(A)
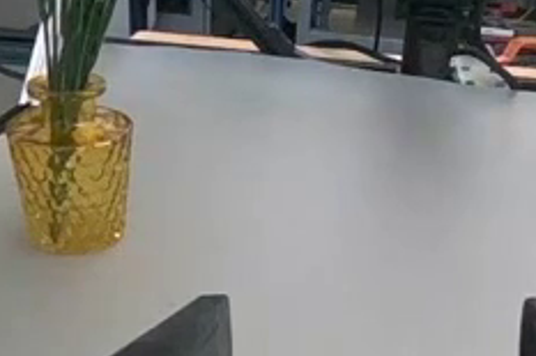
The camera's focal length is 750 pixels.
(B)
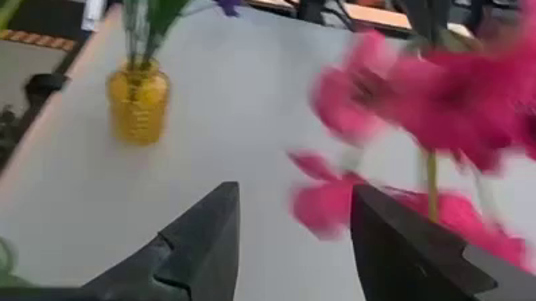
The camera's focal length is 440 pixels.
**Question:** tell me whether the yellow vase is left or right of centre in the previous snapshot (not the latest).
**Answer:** left

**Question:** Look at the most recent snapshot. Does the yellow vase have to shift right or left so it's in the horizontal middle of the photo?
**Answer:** right

